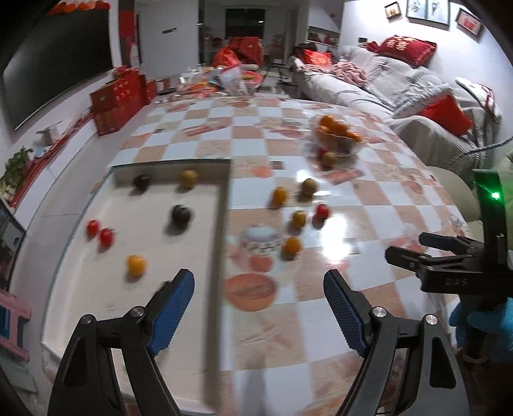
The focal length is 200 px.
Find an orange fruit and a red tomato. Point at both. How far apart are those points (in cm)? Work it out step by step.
Orange fruit: at (292, 244), depth ≈ 21.1 cm
Red tomato: at (93, 226), depth ≈ 19.8 cm
Offset in the image plane ≈ 26.0 cm
Depth offset = 21.1 - 19.8 = 1.3 cm
Distance = sqrt(offset in the image plane^2 + depth offset^2) = sqrt(26.0^2 + 1.3^2) = 26.0 cm
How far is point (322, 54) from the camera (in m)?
1.910
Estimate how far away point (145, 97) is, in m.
2.021
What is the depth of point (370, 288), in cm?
19.1
